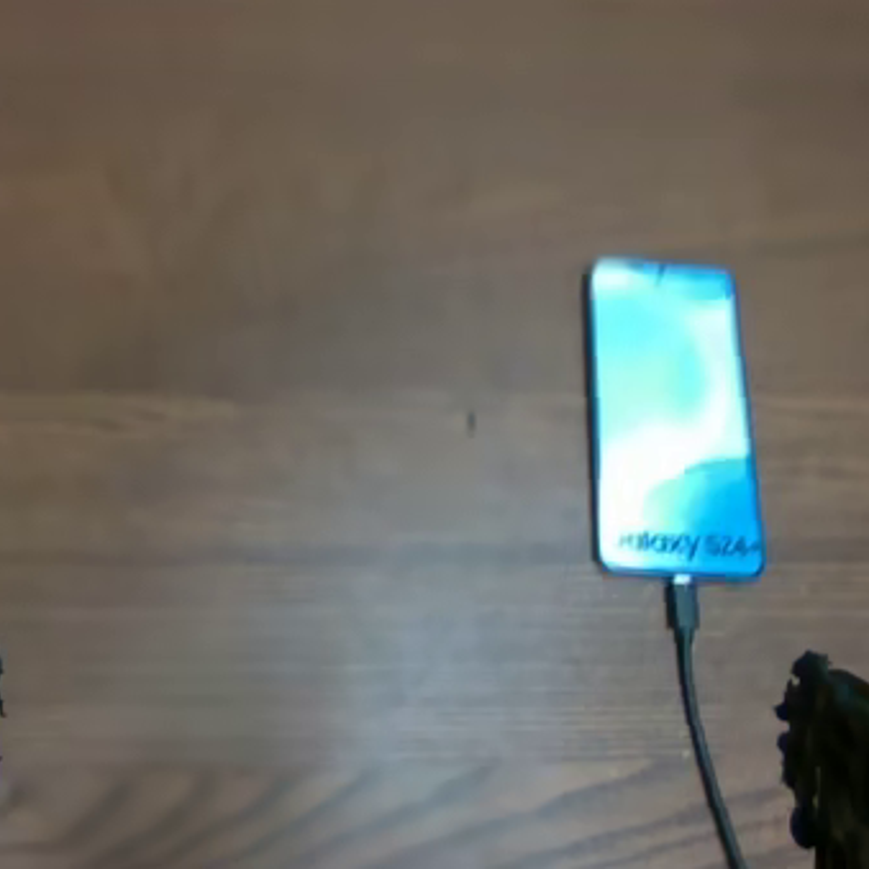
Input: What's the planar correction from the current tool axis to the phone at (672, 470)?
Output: right 12.5 cm and down 12.1 cm
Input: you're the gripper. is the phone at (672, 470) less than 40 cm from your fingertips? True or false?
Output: true
